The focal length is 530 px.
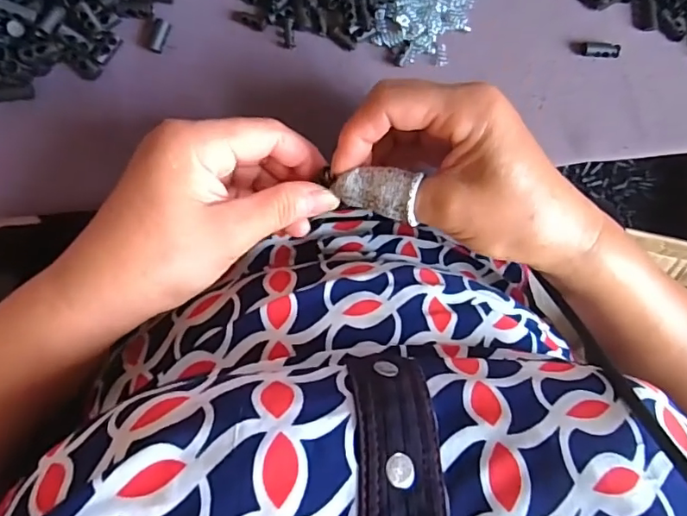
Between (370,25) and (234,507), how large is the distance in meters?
0.250

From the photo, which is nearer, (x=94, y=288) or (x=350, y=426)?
(x=350, y=426)

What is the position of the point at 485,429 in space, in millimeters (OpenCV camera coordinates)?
(53, 61, 198)

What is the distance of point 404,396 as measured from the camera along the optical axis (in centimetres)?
20.3

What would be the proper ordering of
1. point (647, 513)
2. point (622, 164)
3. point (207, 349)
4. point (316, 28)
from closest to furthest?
1. point (647, 513)
2. point (207, 349)
3. point (316, 28)
4. point (622, 164)

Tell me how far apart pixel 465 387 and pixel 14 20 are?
28.9 centimetres

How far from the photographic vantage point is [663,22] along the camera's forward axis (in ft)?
1.026

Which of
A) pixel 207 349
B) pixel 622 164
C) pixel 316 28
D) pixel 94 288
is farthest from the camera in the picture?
pixel 622 164

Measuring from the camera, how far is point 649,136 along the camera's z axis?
12.76 inches

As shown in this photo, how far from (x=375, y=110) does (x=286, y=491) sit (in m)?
0.152

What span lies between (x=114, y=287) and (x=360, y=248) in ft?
0.460

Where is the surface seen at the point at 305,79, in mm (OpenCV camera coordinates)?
(-23, -112, 319)

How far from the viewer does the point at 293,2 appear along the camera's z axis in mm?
295

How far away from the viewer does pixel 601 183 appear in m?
0.746

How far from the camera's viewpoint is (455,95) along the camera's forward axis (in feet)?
0.728

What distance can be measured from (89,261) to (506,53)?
10.30 inches

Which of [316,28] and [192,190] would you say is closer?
[192,190]

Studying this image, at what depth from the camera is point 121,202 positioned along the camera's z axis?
230 millimetres

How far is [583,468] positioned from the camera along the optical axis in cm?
18.7

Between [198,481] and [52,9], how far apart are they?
0.834 ft

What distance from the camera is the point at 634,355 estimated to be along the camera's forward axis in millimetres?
285

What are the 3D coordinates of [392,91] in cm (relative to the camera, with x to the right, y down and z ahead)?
(2.2, -7.5, 22.8)

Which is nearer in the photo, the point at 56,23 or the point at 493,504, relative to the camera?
the point at 493,504
